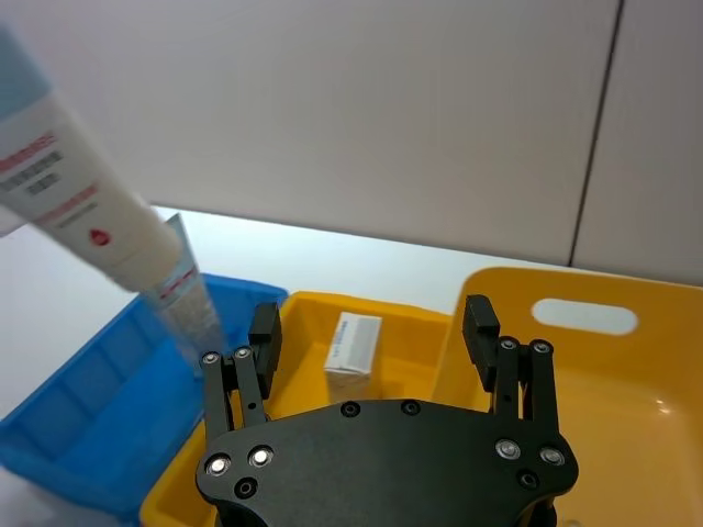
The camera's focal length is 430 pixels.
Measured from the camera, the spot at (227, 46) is 546mm away.
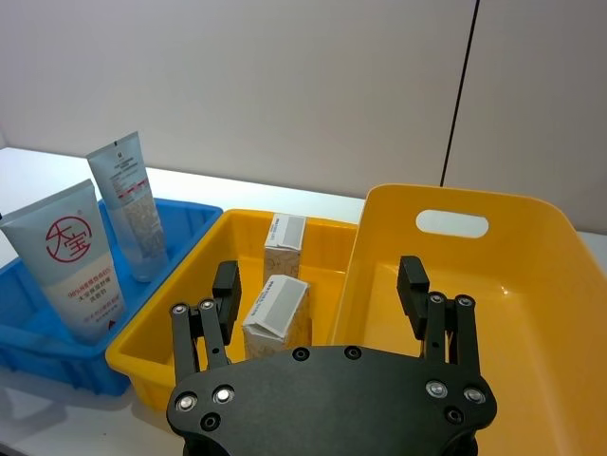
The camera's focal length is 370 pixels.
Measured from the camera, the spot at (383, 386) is 109mm away.
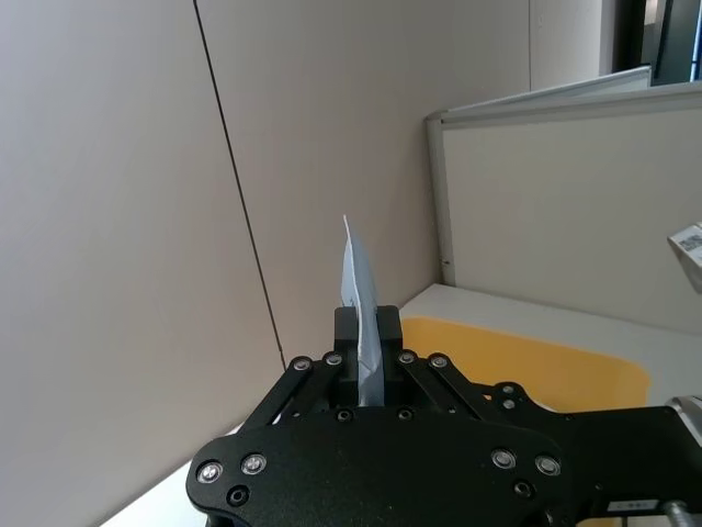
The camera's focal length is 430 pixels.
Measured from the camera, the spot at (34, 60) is 359mm away.
